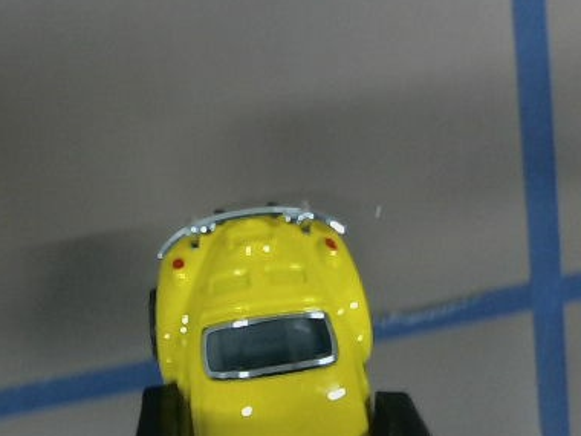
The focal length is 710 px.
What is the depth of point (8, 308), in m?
0.204
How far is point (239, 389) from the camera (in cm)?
13.6
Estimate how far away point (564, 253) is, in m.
0.217
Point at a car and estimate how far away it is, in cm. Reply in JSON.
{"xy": [262, 325], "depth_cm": 14.0}
